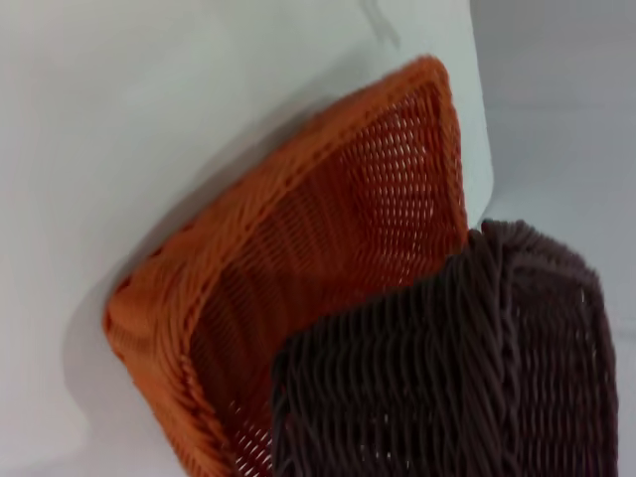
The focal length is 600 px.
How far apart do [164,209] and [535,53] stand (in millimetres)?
551

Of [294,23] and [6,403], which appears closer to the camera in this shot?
[6,403]

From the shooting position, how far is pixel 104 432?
34.3 centimetres

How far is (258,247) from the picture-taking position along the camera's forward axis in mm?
410

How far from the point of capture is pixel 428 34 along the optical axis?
23.16 inches

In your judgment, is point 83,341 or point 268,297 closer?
point 83,341

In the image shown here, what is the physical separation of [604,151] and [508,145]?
0.381ft

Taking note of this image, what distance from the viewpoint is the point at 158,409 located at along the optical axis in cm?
31.9

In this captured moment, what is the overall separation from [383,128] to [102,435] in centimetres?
28.9

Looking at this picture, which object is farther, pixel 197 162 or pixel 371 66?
pixel 371 66

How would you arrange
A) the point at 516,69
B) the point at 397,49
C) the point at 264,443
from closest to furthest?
1. the point at 264,443
2. the point at 397,49
3. the point at 516,69

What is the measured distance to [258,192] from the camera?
0.300m

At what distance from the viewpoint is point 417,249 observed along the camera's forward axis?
0.507 m

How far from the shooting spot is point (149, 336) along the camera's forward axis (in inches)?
10.35

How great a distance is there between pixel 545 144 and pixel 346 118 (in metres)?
0.505

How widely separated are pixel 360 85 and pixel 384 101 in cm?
13.5

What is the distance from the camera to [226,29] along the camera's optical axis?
1.218ft

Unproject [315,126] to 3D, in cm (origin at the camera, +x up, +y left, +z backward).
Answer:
(7.1, 0.6, -37.6)

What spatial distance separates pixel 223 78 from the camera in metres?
0.375

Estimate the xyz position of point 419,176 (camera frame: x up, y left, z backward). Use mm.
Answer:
(50, -75, -473)

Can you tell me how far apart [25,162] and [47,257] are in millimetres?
48

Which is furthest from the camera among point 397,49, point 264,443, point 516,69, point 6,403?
point 516,69

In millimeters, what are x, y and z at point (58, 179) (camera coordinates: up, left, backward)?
(30, 130, -297)
